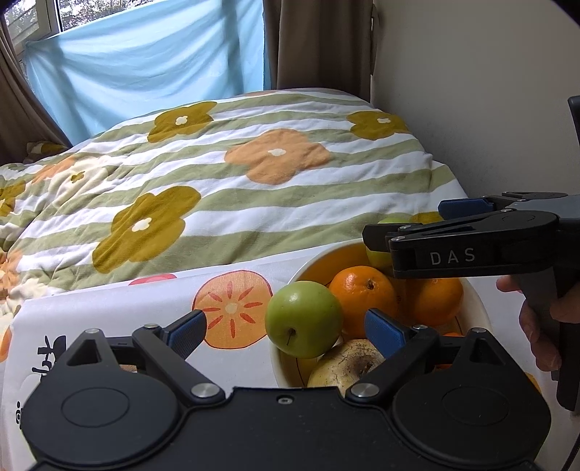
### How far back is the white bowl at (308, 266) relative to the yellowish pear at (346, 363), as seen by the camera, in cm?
8.1

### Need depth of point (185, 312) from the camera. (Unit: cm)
24.9

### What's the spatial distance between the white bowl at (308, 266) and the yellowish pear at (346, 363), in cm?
10.1

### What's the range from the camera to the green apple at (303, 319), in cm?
16.7

